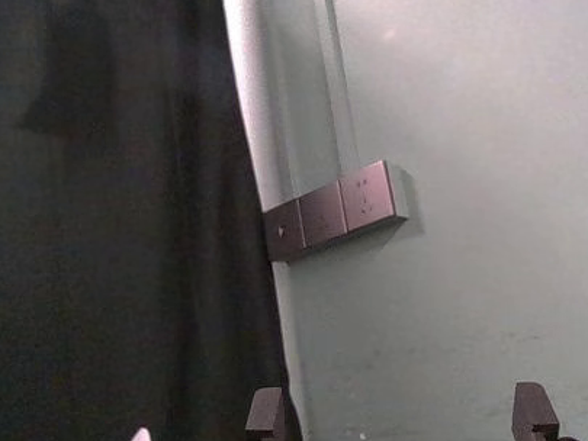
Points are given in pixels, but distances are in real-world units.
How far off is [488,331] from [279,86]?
1.899ft

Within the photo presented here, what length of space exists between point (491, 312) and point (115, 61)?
715 millimetres

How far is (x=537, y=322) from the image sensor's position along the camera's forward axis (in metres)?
0.670

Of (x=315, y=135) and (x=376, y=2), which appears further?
(x=315, y=135)

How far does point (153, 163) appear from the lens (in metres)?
0.956

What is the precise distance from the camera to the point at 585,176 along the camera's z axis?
643 mm

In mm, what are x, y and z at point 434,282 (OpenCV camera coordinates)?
(194, 85, 776)

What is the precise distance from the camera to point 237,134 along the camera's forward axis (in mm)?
1044

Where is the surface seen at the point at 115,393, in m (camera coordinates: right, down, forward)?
(-0.245, 0.240, 0.835)

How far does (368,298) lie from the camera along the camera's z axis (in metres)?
0.852

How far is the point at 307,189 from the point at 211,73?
0.295m

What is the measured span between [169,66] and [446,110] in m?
0.505

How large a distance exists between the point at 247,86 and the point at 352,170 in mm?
309

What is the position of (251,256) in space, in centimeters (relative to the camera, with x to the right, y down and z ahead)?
(-6.7, 5.8, 96.1)

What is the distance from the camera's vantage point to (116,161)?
3.039 feet

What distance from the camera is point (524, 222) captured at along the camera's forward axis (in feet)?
2.268

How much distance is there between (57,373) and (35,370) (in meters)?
0.027

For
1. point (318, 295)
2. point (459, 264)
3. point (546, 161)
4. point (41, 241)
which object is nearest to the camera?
point (546, 161)

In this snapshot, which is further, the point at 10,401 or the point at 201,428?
the point at 201,428

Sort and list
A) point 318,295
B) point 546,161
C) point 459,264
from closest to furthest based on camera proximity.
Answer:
point 546,161 → point 459,264 → point 318,295

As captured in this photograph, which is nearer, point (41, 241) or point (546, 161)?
point (546, 161)

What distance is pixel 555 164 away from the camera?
2.198 feet

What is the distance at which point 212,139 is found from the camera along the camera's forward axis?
1.022 m
